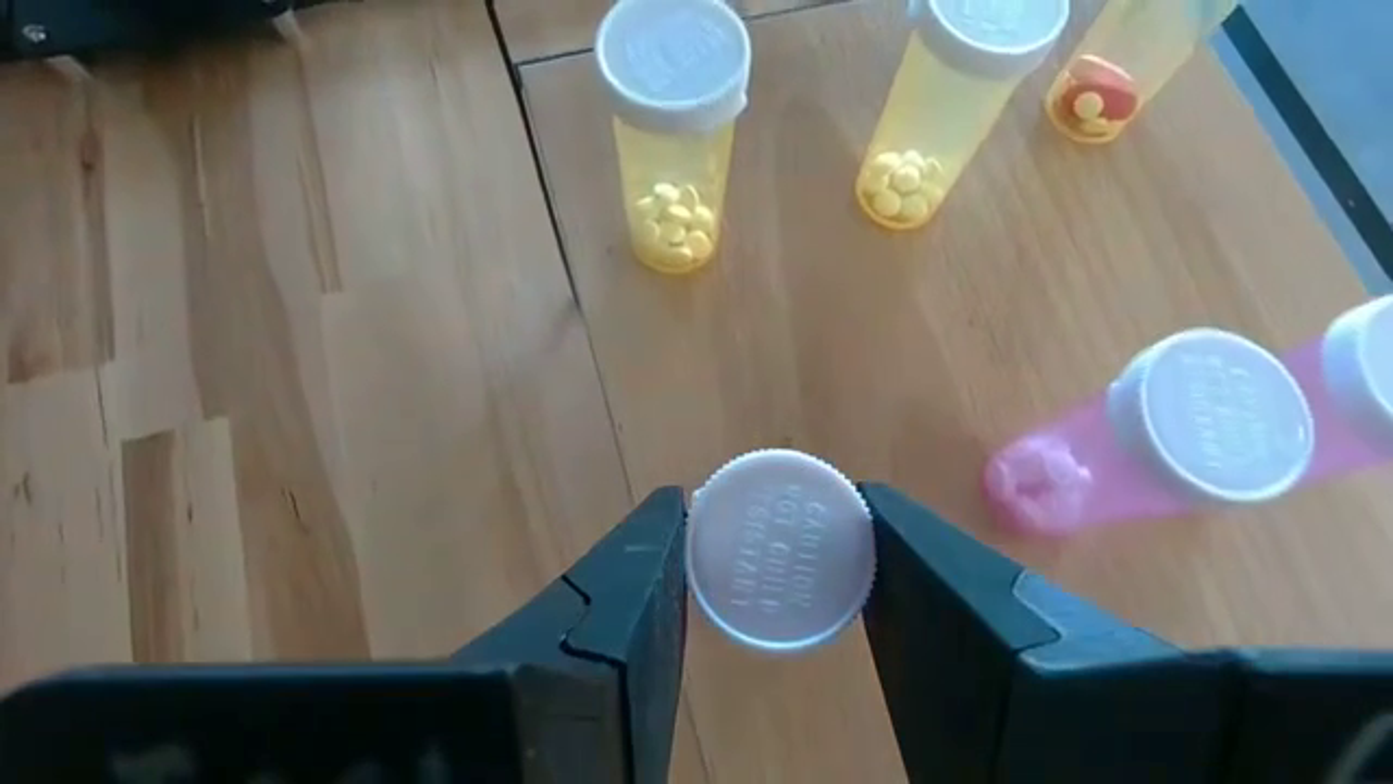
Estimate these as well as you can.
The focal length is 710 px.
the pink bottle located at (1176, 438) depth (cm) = 10.0
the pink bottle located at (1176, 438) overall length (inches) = 2.3
